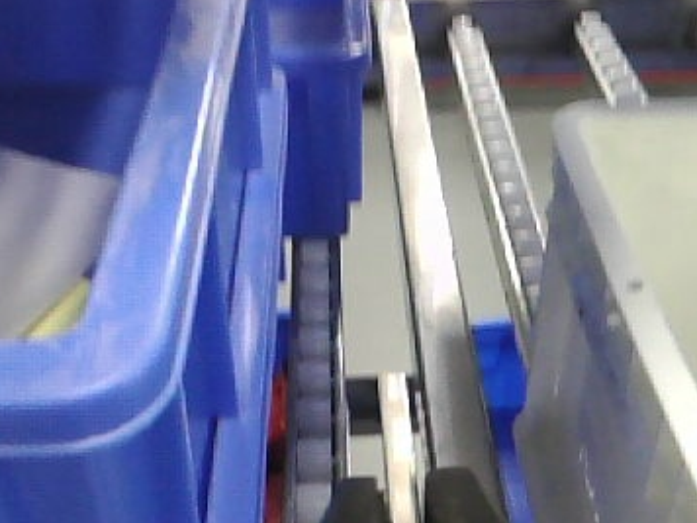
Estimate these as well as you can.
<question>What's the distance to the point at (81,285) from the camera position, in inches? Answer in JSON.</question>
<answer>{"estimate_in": 18}</answer>
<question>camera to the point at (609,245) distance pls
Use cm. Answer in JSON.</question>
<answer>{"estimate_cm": 39}</answer>
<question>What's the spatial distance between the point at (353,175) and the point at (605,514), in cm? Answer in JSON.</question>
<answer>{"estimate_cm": 38}</answer>
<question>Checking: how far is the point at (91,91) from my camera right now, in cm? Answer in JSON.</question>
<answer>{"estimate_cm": 59}</answer>
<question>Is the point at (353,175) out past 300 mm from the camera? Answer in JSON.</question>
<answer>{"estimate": true}</answer>
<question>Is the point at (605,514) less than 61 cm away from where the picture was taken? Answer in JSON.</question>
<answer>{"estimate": true}</answer>
